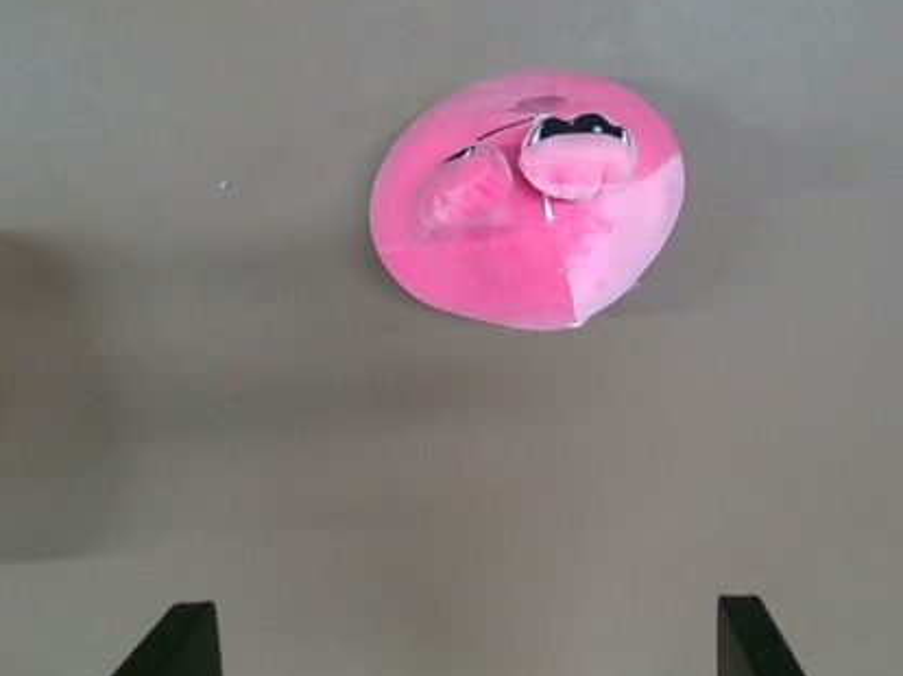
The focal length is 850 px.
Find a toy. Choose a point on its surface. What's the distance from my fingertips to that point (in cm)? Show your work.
Where the fingertips would meet: pixel (470, 614), depth ≈ 16.4 cm
Toy: pixel (528, 195), depth ≈ 42.3 cm
Forward = object depth - fingertip depth = 42.3 - 16.4 = 25.9 cm
Right of the fingertips ≈ 1.2 cm
Down from the fingertips ≈ -11.6 cm
Distance = sqrt(forward^2 + right^2 + down^2) = sqrt(25.9^2 + 1.2^2 + (-11.6)^2) = 28.4 cm
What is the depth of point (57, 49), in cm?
56.5
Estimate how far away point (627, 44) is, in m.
0.55
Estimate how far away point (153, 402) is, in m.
0.62
